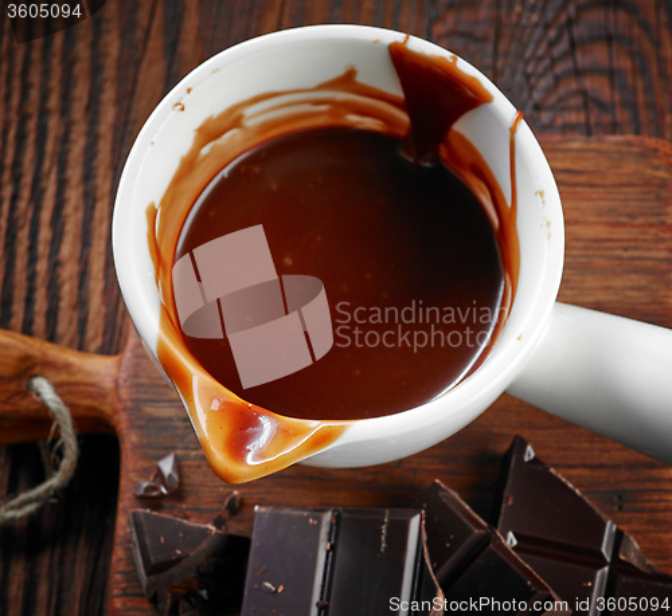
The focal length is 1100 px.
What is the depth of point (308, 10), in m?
0.32
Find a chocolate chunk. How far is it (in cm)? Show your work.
Pixel: (188, 562)
Edges: (131, 533), (241, 589)
Apparent span = √((241 − 131)² + (589 − 533)²) = 123 px
Physical span ≈ 2.9 cm
Distance from the camera = focal length × physical span ÷ apparent span = 1100 × 2.9 ÷ 123 = 25.9 cm
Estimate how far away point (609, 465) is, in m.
0.27
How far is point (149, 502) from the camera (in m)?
0.26
